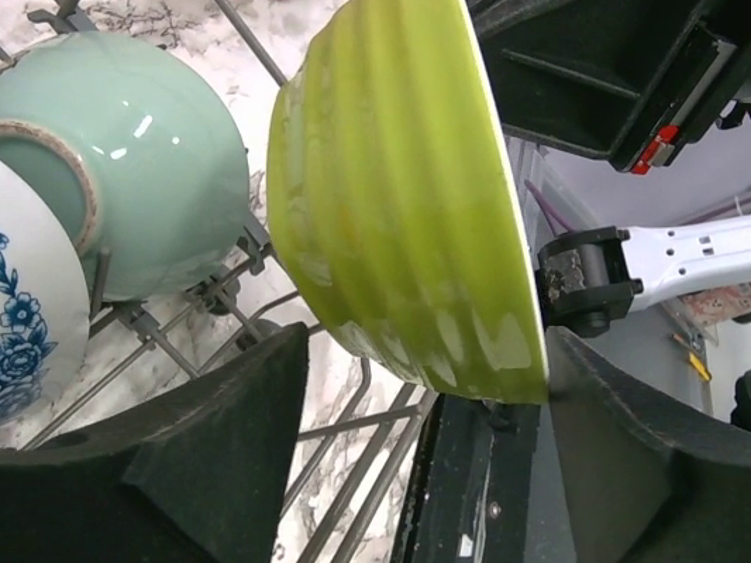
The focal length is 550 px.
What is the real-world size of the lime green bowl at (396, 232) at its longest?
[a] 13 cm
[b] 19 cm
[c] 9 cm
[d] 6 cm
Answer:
c
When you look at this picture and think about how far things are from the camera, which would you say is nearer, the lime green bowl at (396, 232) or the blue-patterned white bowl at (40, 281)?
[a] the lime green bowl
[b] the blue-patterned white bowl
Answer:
a
